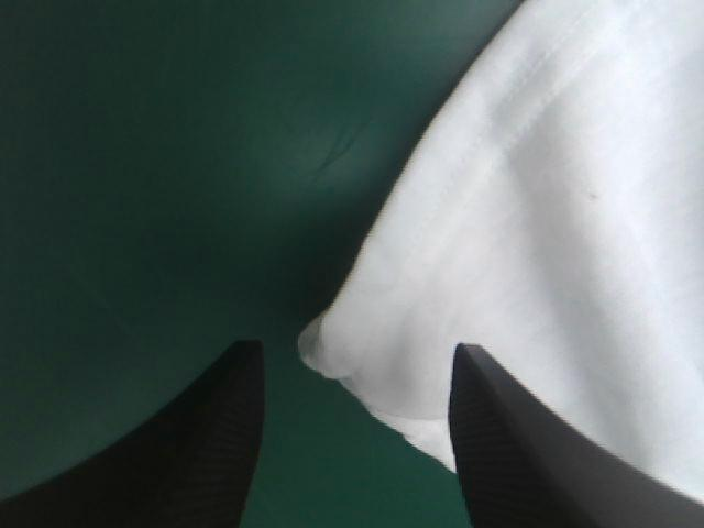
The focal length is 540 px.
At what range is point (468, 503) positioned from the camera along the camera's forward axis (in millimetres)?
107

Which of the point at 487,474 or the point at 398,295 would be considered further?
the point at 398,295

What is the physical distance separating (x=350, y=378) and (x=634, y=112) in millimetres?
95

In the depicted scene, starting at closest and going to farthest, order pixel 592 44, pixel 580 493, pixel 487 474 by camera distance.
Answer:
pixel 580 493, pixel 487 474, pixel 592 44

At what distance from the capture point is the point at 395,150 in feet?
0.439

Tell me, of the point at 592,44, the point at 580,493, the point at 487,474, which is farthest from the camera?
the point at 592,44

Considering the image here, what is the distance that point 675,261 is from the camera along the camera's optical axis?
13.3 cm

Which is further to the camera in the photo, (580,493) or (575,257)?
(575,257)

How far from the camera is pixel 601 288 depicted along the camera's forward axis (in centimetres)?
13.6

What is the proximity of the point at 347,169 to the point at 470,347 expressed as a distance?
52mm

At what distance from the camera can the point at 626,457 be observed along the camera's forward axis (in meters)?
0.147

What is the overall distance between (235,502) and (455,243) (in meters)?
0.076

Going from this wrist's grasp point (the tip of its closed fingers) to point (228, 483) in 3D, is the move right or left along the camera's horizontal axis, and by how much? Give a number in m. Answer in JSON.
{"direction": "left", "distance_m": 0.023}

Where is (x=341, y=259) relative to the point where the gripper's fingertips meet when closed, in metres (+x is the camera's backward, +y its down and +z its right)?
(-0.020, -0.027, -0.004)

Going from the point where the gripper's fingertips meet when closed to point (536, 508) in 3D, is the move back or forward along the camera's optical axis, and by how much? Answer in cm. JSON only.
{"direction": "back", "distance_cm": 5.1}

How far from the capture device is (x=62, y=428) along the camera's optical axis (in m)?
0.164

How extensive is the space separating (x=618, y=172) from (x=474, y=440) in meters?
0.072

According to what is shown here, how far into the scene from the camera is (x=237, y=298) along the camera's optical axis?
0.148 m

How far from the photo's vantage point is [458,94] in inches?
5.05

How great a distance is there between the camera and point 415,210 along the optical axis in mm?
135

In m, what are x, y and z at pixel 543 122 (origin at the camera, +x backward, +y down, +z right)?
(-0.128, -0.027, 0.045)

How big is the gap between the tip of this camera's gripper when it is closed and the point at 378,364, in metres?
0.024

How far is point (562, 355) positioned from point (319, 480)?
0.254 ft

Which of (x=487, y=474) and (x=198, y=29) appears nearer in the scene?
(x=487, y=474)

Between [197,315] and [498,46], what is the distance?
0.338 ft

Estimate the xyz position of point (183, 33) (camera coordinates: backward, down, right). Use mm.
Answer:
(-131, -49, -40)

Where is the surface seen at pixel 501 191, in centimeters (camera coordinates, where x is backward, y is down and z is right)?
(-13.3, -1.1, 3.7)
